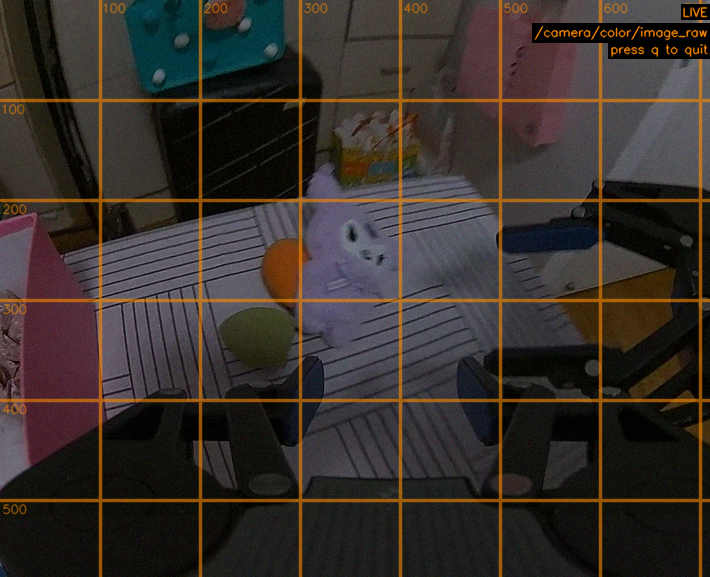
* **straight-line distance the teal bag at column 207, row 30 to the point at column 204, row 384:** 63.2 centimetres
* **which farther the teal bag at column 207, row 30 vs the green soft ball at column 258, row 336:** the teal bag
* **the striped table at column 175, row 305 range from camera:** 28.1 centimetres
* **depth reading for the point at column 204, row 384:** 25.2 centimetres
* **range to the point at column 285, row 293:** 27.2 centimetres
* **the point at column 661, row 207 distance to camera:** 16.6 centimetres
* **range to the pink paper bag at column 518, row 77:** 75.0 centimetres
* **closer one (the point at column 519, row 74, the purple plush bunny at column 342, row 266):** the purple plush bunny at column 342, row 266
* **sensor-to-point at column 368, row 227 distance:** 29.2 centimetres
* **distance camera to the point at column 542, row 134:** 75.5 centimetres
